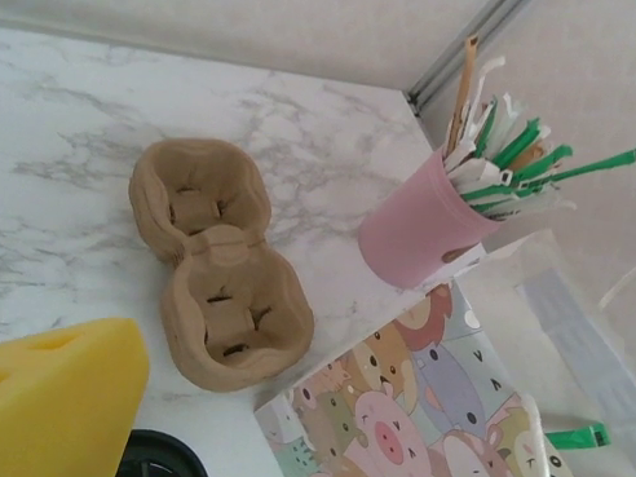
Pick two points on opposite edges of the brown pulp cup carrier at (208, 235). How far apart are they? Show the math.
Physical size ≈ 21.5 cm
Edge pixels: (177, 139), (257, 382)
Size in pixels = √((257 − 177)² + (382 − 139)²) = 256 px
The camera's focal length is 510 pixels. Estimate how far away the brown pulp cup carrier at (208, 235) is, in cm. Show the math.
Distance = focal length × physical size / size in pixels = 510 × 21.5 / 256 = 42.8 cm
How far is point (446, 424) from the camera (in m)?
0.27
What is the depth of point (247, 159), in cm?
47.3
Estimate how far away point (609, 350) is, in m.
0.32
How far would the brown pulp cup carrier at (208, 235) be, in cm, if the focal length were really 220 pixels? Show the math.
Distance = focal length × physical size / size in pixels = 220 × 21.5 / 256 = 18.5 cm
